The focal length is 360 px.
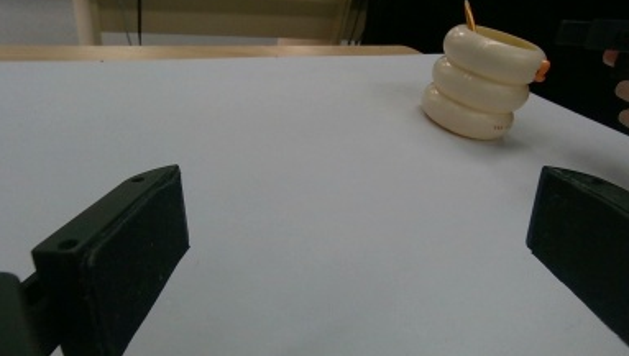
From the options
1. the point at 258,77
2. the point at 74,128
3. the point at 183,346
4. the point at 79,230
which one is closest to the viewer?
the point at 79,230

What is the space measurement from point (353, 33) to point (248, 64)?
167.1 centimetres

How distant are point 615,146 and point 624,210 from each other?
1.629ft

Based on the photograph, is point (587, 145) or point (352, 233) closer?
point (352, 233)

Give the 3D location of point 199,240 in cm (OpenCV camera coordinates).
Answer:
(-6.2, 3.3, 19.2)

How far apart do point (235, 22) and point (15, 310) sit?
1727 millimetres

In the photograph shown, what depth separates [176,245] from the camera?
0.09 metres

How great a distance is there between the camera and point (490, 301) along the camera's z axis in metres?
0.20

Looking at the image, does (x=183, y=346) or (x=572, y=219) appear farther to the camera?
(x=183, y=346)

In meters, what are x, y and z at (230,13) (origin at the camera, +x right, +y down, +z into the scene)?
(-0.369, -0.724, 1.553)

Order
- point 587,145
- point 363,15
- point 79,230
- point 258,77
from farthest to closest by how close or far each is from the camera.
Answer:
point 363,15 → point 587,145 → point 258,77 → point 79,230

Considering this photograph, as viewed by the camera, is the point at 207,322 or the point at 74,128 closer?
the point at 207,322

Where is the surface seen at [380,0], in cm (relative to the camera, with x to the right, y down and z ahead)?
(27.8, -74.9, 147.9)

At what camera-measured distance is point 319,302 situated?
0.18 metres

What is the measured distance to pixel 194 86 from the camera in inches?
13.41

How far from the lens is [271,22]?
1677 millimetres

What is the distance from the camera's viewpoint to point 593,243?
0.07 meters

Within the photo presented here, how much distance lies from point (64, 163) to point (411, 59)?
0.51 meters

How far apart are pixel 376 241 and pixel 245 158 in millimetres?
112

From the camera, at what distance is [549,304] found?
209 mm

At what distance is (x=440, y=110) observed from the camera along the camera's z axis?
37.2cm

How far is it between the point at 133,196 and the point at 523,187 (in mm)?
329

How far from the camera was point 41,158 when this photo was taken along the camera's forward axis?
0.21m
